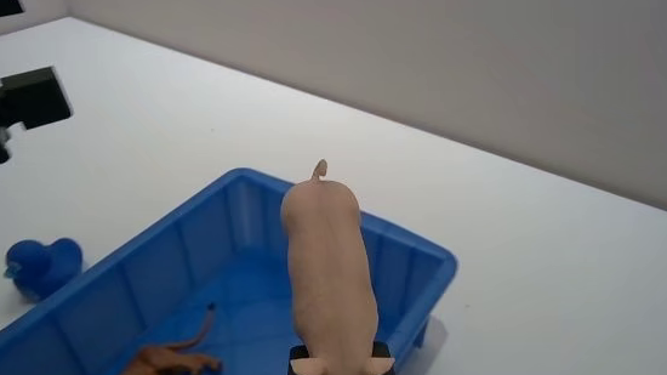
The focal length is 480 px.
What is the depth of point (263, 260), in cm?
37.4
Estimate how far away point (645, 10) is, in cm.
38.9
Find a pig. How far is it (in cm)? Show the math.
Position in the image: (334, 301)
Endpoints: (292, 309), (372, 290)
Apparent size = √((372 - 292)² + (309 - 290)²) = 82 px
Actual size ≈ 2.9 cm
Distance from the camera = focal length · actual size / apparent size = 480 · 2.9 / 82 = 17.0 cm
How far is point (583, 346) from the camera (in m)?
0.33
